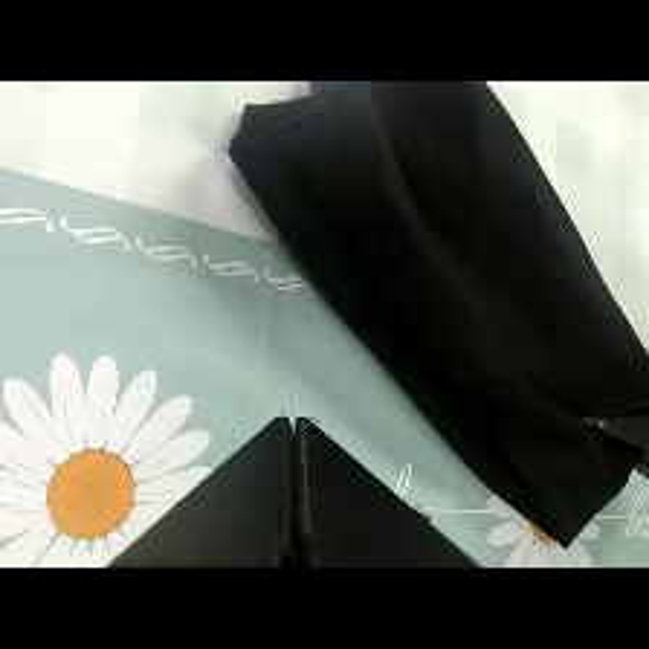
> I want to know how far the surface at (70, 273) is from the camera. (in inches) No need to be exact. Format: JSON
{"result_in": 12}
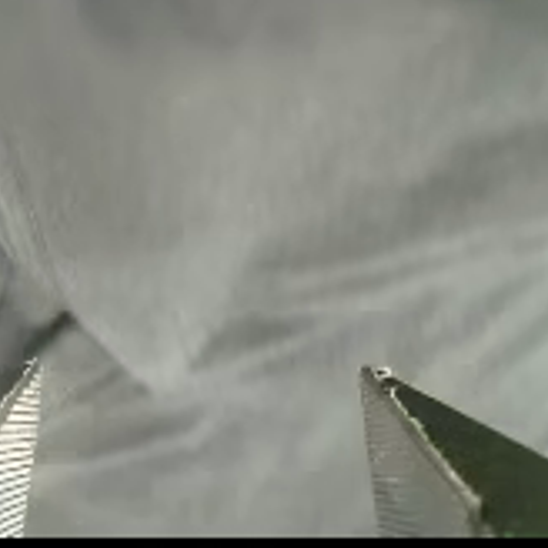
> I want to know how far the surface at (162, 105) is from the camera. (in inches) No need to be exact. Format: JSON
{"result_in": 7}
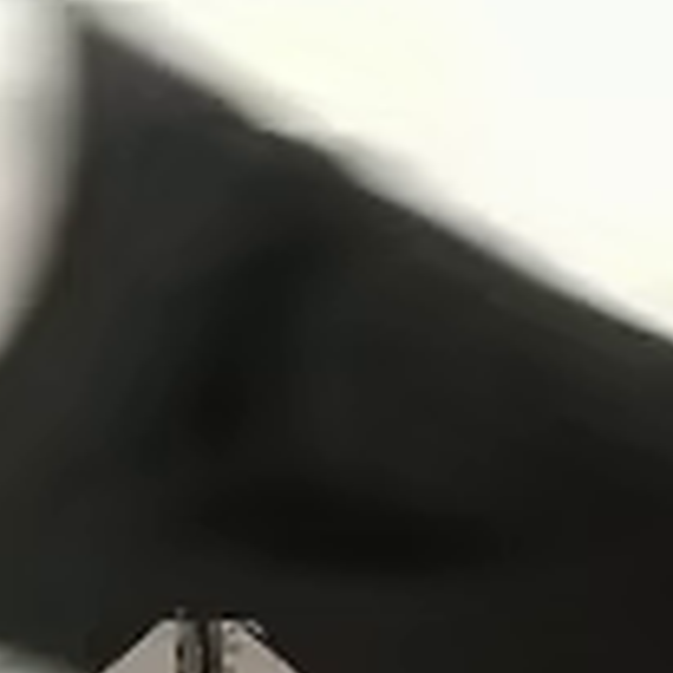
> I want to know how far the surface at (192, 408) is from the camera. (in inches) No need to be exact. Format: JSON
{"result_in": 16}
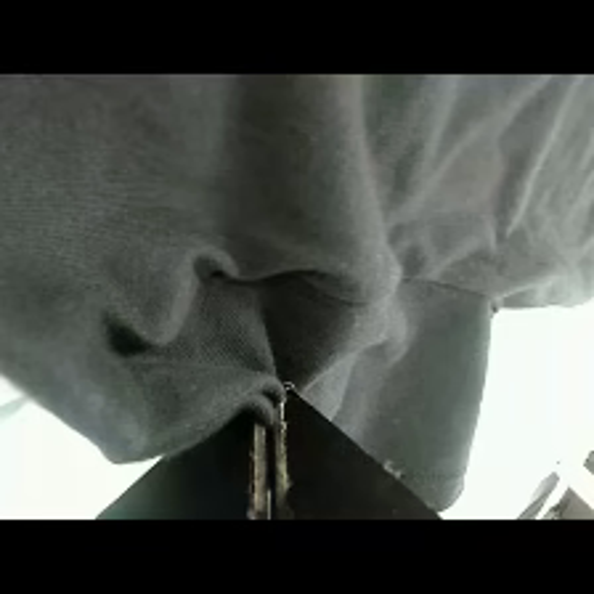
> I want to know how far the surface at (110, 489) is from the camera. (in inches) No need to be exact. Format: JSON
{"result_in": 7}
